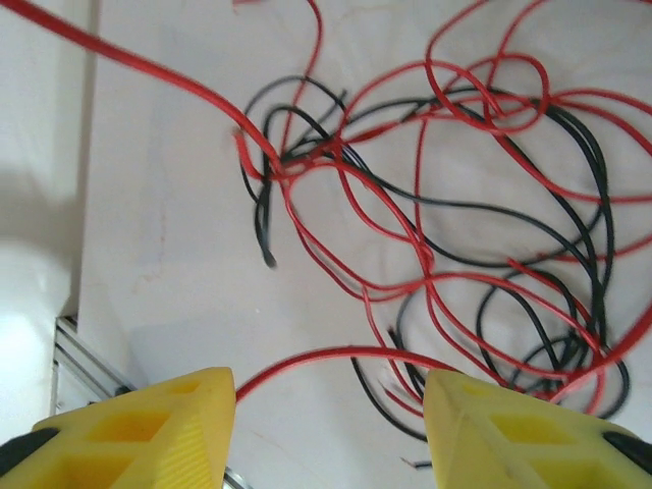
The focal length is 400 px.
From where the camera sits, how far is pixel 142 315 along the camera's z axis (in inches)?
18.76

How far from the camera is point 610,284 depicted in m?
0.20

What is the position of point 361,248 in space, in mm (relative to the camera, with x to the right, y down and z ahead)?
(27, 3, 288)

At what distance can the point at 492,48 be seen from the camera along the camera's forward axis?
0.23 metres

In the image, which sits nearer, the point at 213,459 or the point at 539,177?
the point at 213,459

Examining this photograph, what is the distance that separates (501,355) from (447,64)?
0.18m

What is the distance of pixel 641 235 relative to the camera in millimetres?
192

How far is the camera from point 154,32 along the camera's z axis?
1.456ft

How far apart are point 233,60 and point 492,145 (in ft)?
0.82

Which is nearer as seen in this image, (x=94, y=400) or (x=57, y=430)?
(x=57, y=430)

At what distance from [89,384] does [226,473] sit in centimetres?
30.4

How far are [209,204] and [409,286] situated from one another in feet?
0.73

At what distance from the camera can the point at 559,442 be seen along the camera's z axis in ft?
0.21

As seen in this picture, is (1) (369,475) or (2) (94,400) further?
(2) (94,400)

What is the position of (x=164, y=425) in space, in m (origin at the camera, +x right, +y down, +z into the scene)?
(-0.026, 0.030, 0.066)

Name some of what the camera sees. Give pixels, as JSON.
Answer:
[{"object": "black cable", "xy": [266, 238]}]

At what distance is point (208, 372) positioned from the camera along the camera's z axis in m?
0.09

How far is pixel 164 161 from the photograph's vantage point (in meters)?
0.44
